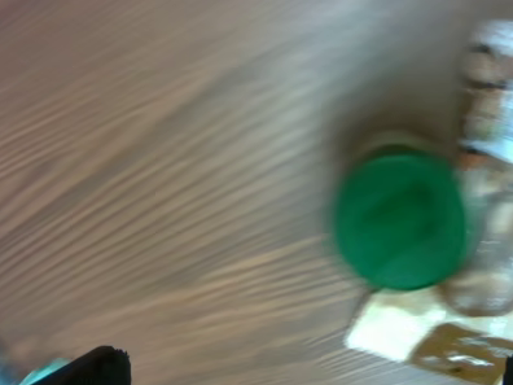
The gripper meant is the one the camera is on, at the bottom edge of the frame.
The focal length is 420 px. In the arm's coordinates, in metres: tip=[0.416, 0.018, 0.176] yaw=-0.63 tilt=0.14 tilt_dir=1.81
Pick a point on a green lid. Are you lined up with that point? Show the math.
Green lid: pixel (400, 211)
Spot straight below the gripper: (343, 221)
Gap right in the image ~ 0.025 m
Gap up in the image ~ 0.005 m
Image right, in the arm's axes = (cos(yaw), sin(yaw)) = (cos(-0.63), sin(-0.63)) = (0.808, -0.589)
Image up, in the arm's axes = (-sin(yaw), cos(yaw)) = (0.589, 0.808)
Move = gap right * image right + gap up * image up = 0.025 * (0.808, -0.589) + 0.005 * (0.589, 0.808) = (0.023, -0.011) m
New position = tip + move = (0.416, 0.018) + (0.023, -0.011) = (0.439, 0.007) m
Distance to move = sqrt(0.023**2 + (-0.011)**2) = 0.025 m
Lined up (within 0.02 m)? 0.025 >= 0.02, so no
